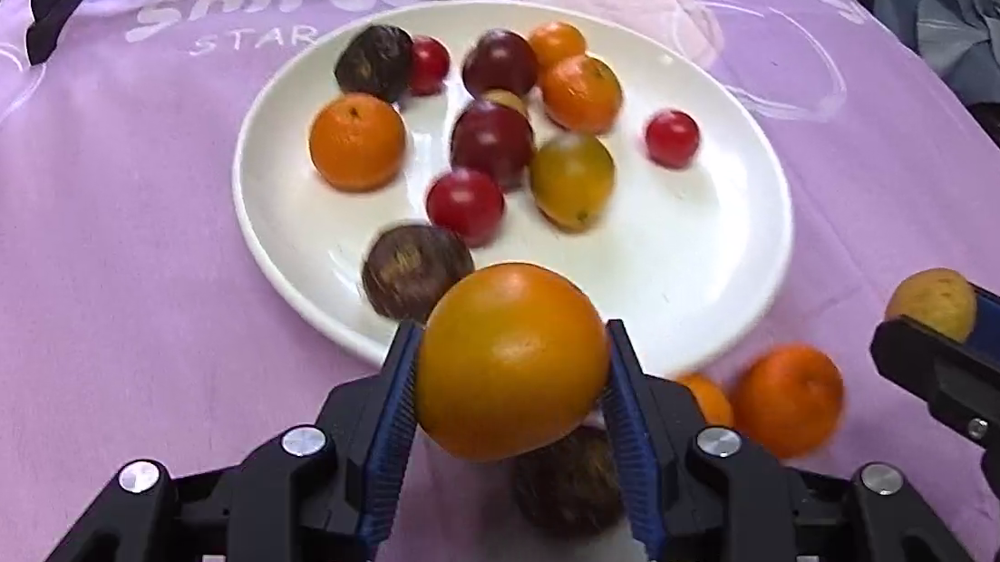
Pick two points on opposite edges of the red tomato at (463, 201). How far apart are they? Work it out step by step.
Real size ≈ 3.2 cm
Edges: (433, 183), (499, 223)
Size in pixels = sqrt((499 - 433)^2 + (223 - 183)^2) = 77 px
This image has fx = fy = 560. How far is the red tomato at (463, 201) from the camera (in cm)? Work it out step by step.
Distance = focal length * real size / size in pixels = 560 * 3.2 / 77 = 23.3 cm
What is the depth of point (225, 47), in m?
0.315
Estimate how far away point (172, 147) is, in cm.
26.0
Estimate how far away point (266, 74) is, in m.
0.303
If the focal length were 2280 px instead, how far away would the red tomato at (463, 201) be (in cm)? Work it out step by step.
Distance = focal length * real size / size in pixels = 2280 * 3.2 / 77 = 94.8 cm
